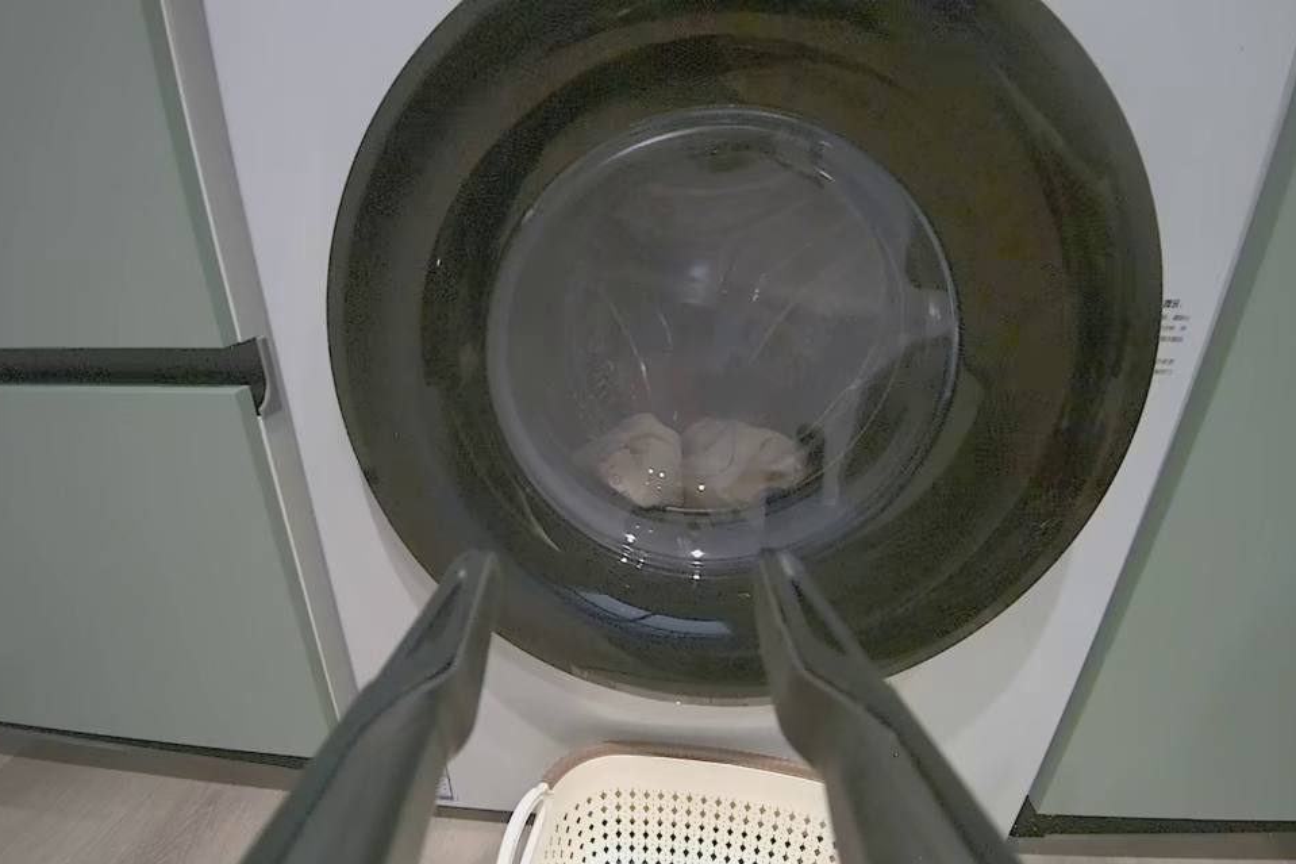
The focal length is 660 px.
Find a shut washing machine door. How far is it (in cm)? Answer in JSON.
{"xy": [743, 367], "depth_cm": 43.1}
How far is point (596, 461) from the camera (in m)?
0.479
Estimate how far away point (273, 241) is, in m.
0.404
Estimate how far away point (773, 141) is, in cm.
35.6
